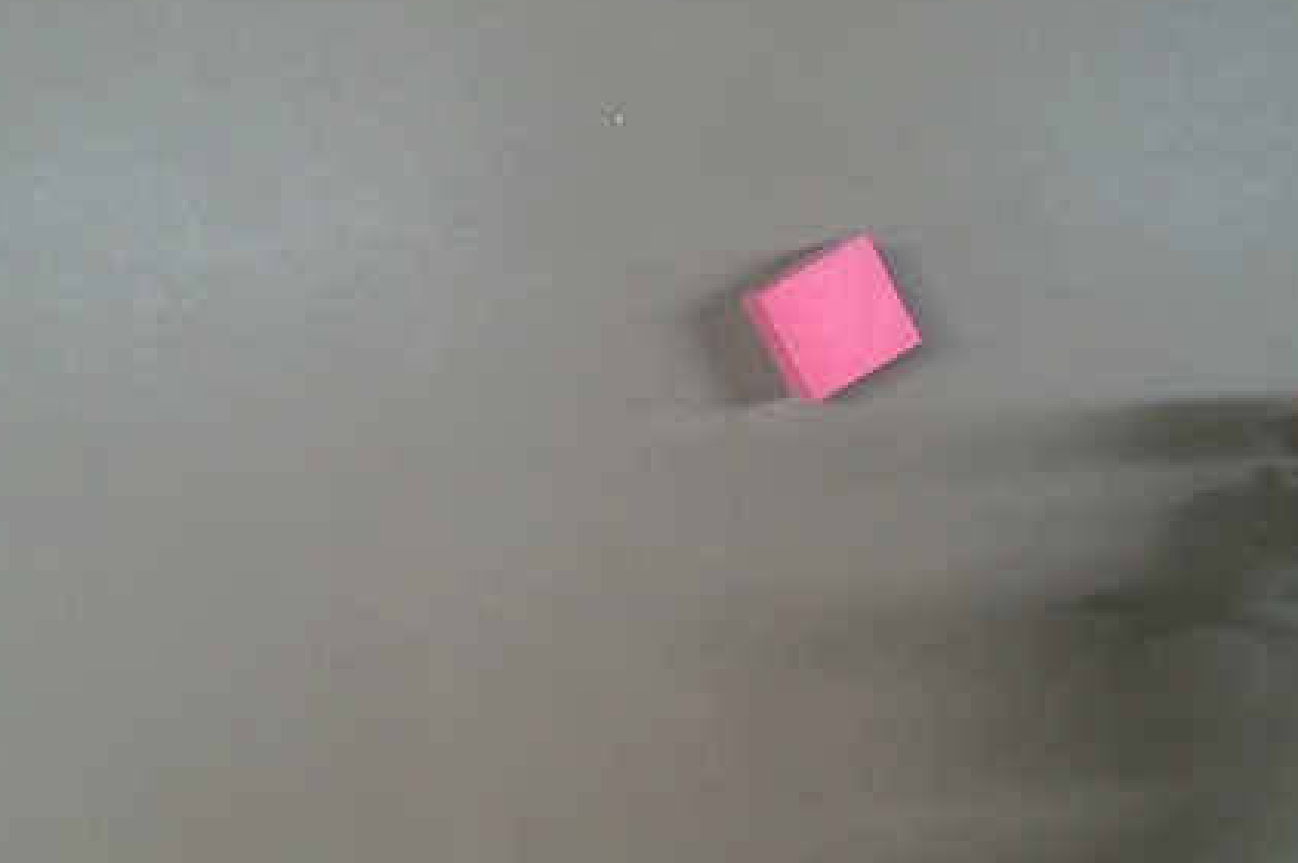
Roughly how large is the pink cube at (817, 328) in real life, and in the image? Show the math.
Actual span ≈ 6.4 cm
Opposite edges: (773, 353), (892, 287)
Span in pixels = √((892 - 773)² + (353 - 287)²) = 136 px
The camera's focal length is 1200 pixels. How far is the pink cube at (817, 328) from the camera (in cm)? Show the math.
Depth = focal length × actual span / span in pixels = 1200 × 6.4 / 136 = 56.5 cm
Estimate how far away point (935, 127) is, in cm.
61.6
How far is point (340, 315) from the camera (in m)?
0.633
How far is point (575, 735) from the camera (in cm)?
67.6
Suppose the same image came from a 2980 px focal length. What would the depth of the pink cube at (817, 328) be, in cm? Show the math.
Depth = focal length × actual span / span in pixels = 2980 × 6.4 / 136 = 140.2 cm
